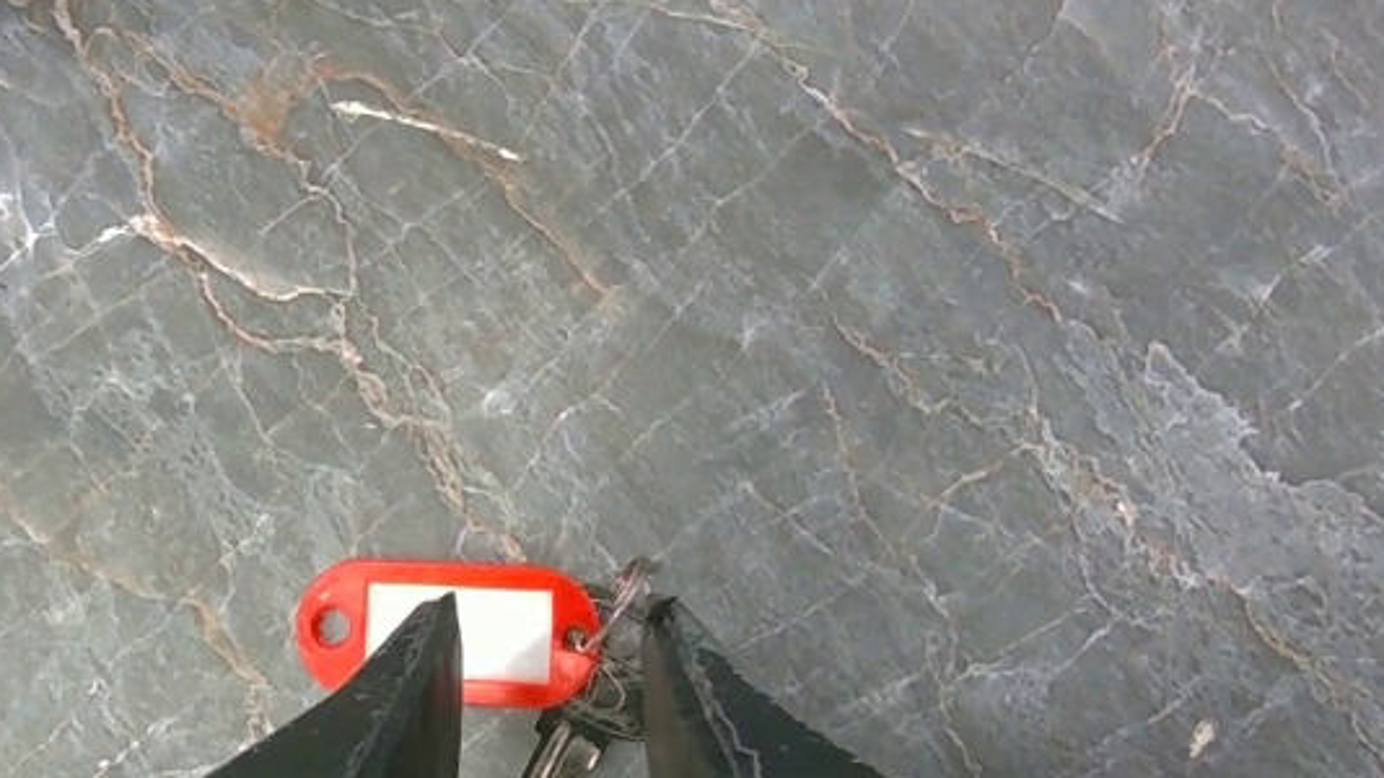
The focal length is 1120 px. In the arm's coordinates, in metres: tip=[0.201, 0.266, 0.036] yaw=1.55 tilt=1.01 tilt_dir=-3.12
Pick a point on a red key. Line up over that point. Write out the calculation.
Red key: at (524, 608)
Where the gripper would land: (563, 623)
Error right in the picture: about -0.006 m
Error up in the picture: about 0.002 m
Picture right, in the arm's axes = (cos(yaw), sin(yaw)) = (cos(1.55), sin(1.55)) = (0.021, 1.000)
Picture up, in the arm's axes = (-sin(yaw), cos(yaw)) = (-1.000, 0.021)
Move = error right * picture right + error up * picture up = -0.006 * (0.021, 1.000) + 0.002 * (-1.000, 0.021) = (-0.002, -0.006) m
Target = tip + move = (0.201, 0.266) + (-0.002, -0.006) = (0.199, 0.260) m
Length of the move = sqrt((-0.002)^2 + (-0.006)^2) = 0.006 m
Lined up before the move (within 0.02 m)? 0.006 < 0.02, so yes
